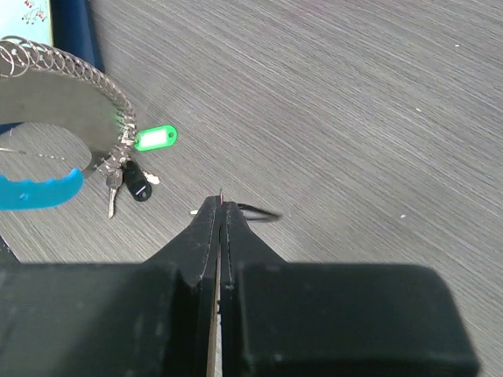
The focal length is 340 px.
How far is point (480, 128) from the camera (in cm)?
27.1
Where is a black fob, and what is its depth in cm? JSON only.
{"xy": [138, 186], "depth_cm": 34.8}
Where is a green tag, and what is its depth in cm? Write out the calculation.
Position in the image: (156, 139)
Edge pixels: (154, 128), (158, 149)
Span in the image = √((158 - 154)² + (149 - 128)²) = 21 px
True span ≈ 2.2 cm
Distance from the camera = focal length × true span / span in the image = 340 × 2.2 / 21 = 35.6 cm
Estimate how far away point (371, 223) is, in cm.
28.2
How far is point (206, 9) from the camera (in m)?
0.370
